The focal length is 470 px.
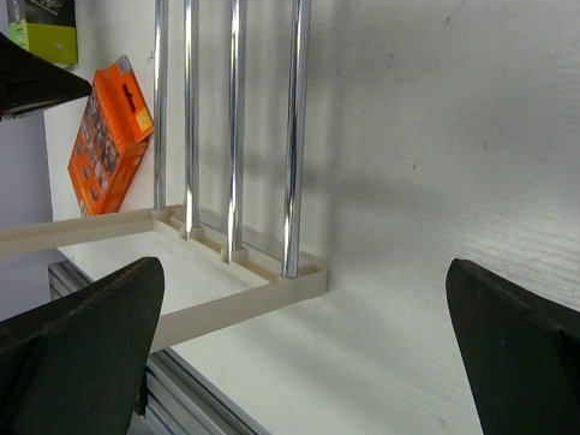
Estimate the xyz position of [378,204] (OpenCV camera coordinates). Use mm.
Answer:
(47, -7, 250)

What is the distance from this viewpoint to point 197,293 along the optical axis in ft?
1.395

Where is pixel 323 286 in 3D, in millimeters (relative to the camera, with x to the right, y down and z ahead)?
(21, 42, 288)

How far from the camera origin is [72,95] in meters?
0.487

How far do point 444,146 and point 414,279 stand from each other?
0.069m

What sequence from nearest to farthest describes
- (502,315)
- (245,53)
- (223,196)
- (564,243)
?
(502,315) < (564,243) < (245,53) < (223,196)

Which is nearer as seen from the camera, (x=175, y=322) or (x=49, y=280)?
(x=175, y=322)

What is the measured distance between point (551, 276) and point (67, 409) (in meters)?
0.175

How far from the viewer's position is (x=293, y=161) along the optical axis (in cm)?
25.9

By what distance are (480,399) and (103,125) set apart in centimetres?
44.8

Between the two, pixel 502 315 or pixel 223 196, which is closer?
pixel 502 315

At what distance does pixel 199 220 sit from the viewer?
0.361 meters

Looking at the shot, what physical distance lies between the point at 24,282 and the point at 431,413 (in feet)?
2.577

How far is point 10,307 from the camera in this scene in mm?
818

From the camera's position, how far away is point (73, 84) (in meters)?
0.486

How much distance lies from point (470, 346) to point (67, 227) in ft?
1.013

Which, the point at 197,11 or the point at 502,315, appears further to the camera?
the point at 197,11

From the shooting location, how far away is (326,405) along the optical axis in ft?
1.011

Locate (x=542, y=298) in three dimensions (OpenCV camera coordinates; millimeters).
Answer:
(57, 18, 104)

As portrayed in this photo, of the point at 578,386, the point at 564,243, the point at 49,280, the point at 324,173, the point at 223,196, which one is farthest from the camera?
the point at 49,280

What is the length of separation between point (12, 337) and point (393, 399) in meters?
0.222

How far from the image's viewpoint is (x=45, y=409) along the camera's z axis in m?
0.085

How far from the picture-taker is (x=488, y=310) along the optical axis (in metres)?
0.115
